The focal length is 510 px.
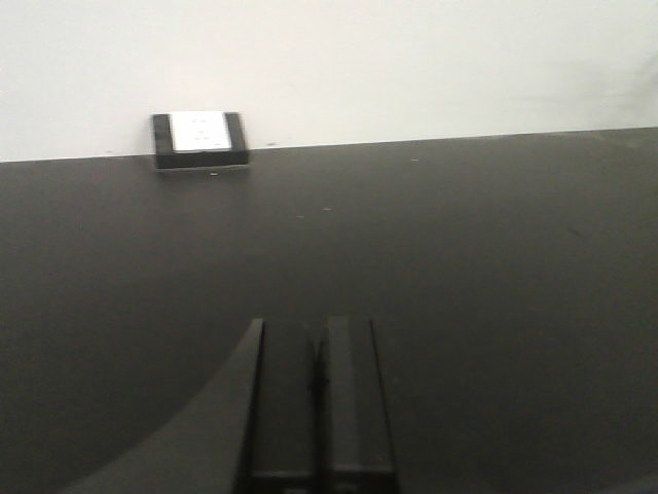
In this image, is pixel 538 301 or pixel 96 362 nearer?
pixel 96 362

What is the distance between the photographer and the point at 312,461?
0.079 m

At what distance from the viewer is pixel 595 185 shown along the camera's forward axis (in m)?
0.784

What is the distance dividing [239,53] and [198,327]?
57.3 cm

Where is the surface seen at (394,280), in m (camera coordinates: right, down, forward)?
(0.078, 0.055, 0.509)

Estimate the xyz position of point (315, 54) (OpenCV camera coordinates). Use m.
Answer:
(-0.003, -0.302, 0.894)

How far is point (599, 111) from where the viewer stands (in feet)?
3.656

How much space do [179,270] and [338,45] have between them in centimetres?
55.6

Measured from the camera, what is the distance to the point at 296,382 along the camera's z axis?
0.096m

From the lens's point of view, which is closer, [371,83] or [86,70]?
[86,70]

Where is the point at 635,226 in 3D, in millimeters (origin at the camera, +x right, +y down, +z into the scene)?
(403, 1, 645)

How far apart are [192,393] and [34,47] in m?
0.664

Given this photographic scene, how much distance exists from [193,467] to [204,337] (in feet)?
1.186

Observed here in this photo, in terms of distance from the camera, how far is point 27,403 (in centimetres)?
34.4

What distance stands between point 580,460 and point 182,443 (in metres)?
0.322

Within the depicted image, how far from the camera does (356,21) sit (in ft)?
2.915

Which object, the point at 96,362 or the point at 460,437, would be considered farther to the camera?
the point at 96,362

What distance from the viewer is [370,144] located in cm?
97.5

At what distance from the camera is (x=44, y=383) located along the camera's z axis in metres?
0.362

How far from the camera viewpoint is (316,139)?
0.959 metres

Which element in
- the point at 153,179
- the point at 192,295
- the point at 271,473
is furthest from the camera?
the point at 153,179

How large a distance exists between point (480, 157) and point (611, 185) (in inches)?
8.26

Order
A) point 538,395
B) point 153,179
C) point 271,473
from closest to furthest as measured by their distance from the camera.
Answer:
point 271,473
point 538,395
point 153,179
